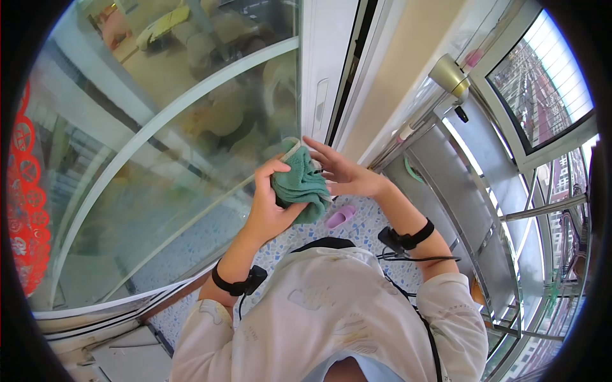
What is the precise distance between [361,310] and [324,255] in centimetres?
21.6

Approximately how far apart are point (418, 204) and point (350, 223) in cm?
51.8

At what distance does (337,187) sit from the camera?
0.307 metres

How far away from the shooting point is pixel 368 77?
364 millimetres

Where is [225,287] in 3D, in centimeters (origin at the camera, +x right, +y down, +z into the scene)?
(-14.7, 17.9, 30.8)

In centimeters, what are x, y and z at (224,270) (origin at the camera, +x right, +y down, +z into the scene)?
(-13.9, 13.9, 29.5)

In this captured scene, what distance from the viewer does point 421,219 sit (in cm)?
31.8

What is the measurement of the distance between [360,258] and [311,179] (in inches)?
12.41

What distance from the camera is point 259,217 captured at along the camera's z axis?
0.867 ft

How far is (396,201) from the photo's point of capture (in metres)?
0.326

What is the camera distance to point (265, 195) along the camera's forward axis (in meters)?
0.252

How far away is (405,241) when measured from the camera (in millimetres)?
338

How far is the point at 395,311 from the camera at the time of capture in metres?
0.222

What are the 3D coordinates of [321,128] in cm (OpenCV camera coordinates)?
(3.7, -14.7, 45.1)

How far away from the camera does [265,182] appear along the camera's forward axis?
24.7 cm
